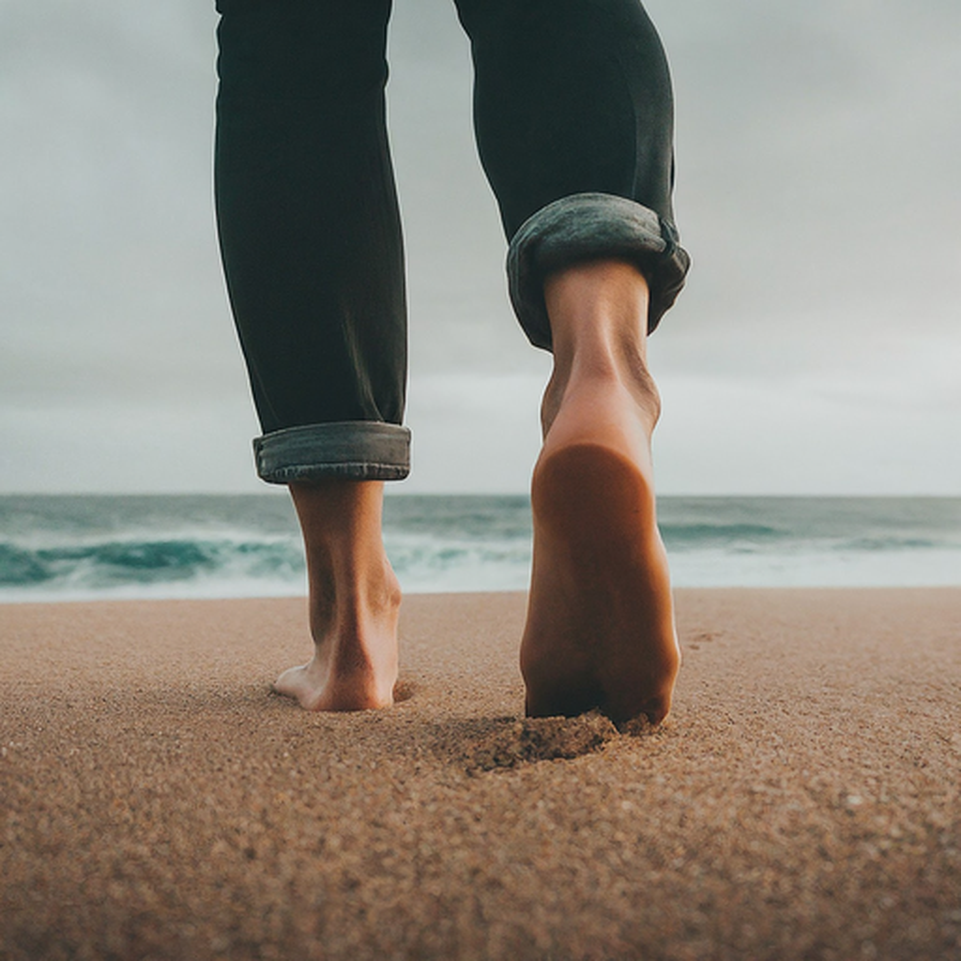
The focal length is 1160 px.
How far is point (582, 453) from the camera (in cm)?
72.9
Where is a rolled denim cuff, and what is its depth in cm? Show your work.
Location: (592, 243)
Edges: (507, 267), (676, 239)
Size in the image = √((676 − 507)² + (267 − 239)²) = 171 px
Actual size ≈ 12.0 cm
Distance from the camera = focal length × actual size / size in the image = 1160 × 12.0 / 171 = 81.4 cm
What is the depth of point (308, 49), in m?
0.919
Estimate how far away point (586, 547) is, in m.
0.744
